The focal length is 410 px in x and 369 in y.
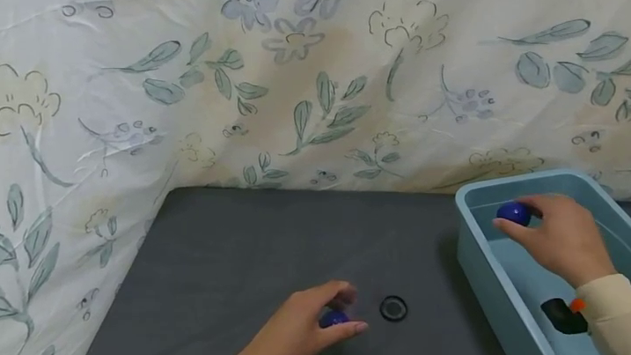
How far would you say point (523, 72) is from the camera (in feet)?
1.930

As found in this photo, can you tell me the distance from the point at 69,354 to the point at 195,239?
272 millimetres

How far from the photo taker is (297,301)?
52.2cm

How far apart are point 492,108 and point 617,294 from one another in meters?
0.337

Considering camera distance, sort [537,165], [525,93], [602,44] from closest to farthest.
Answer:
[602,44], [525,93], [537,165]

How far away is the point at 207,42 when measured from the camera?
605 millimetres

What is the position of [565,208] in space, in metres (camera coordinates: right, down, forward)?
(0.294, 0.040, 0.483)

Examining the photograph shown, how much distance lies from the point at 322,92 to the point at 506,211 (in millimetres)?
337

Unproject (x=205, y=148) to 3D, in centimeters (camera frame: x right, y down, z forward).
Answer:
(-21.0, -6.3, 79.3)

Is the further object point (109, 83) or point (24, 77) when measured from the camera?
point (109, 83)

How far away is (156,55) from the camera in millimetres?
558

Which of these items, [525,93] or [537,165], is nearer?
[525,93]

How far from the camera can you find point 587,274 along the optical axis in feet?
1.439

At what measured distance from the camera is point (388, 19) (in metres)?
0.538

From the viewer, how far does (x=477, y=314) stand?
2.270 ft

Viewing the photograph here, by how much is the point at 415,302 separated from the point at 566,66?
472 mm

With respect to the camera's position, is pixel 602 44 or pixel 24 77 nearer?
pixel 24 77

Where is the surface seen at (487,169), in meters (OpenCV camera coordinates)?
(0.322, -0.017, 0.764)

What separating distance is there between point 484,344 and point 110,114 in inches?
26.91

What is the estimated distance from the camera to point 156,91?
596 millimetres

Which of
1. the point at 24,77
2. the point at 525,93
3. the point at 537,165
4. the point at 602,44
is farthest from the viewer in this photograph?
the point at 537,165

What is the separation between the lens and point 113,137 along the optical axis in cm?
62.4

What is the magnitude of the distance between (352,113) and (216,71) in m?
0.233
